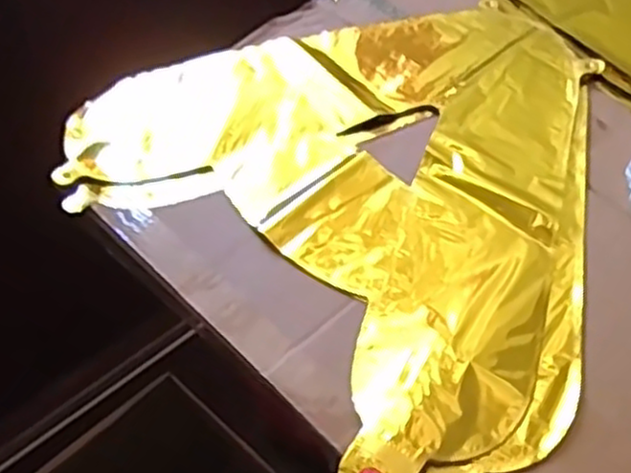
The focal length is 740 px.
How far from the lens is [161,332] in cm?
140.6

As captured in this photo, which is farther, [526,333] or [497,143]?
[497,143]

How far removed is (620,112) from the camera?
0.539 m

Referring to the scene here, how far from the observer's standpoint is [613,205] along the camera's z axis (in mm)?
485

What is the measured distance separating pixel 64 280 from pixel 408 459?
98.0 centimetres

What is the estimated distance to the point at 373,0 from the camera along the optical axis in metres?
0.659

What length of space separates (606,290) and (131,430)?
27.62 inches

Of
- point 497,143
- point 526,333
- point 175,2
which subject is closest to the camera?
point 526,333

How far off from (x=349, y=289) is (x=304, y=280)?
29 mm

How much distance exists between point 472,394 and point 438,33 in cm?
32.2

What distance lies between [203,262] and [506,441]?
0.226m

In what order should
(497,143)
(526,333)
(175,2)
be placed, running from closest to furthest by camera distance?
1. (526,333)
2. (497,143)
3. (175,2)

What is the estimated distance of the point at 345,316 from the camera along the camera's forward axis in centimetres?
46.0

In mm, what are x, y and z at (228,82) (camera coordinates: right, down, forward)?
(-63, -114, 604)

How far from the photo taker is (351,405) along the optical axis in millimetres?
419

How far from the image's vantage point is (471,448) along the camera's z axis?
390 millimetres

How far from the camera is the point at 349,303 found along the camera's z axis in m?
0.467

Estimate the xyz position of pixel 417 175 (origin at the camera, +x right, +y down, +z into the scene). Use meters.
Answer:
(0.072, -0.040, 0.514)

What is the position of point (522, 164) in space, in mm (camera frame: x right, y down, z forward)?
(147, -50, 516)

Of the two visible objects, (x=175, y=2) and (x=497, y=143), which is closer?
(x=497, y=143)

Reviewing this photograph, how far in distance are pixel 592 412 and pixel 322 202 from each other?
229 mm

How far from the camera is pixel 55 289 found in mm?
1259
